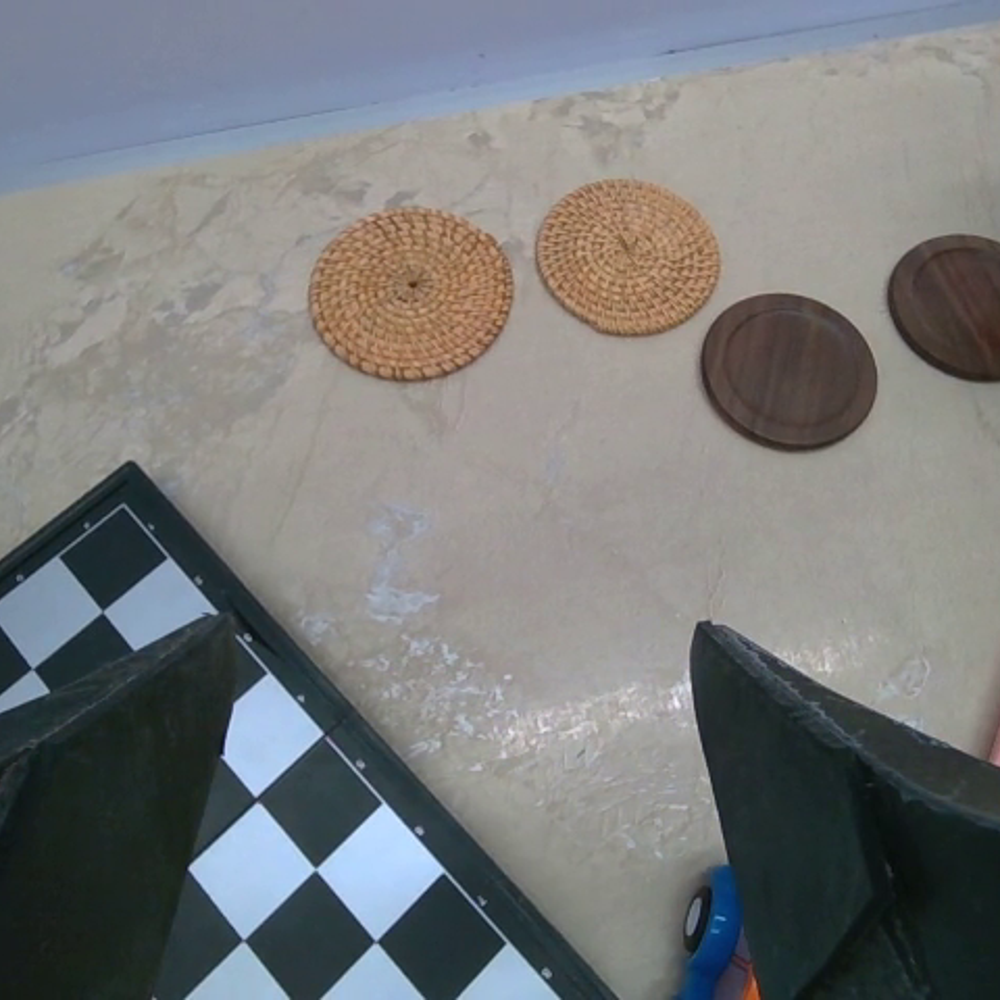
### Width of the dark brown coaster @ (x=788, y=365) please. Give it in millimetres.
89 mm

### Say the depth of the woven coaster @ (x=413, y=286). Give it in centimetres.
42.9 cm

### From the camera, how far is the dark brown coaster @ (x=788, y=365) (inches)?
16.3 in

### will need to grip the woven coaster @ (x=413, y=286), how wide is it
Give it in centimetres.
10.7 cm

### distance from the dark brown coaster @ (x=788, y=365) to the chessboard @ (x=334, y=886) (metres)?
0.320 m

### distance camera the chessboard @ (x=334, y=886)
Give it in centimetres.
31.2 cm

